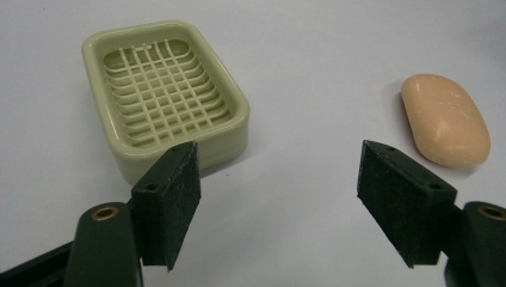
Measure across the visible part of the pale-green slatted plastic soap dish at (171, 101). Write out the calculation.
Physical span ≈ 8.3 cm
Opposite edges: (99, 115), (231, 78)
Apparent span = √((231 − 99)² + (115 − 78)²) = 137 px
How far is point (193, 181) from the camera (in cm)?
9.3
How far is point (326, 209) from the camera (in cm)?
16.3
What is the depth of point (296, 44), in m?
0.264
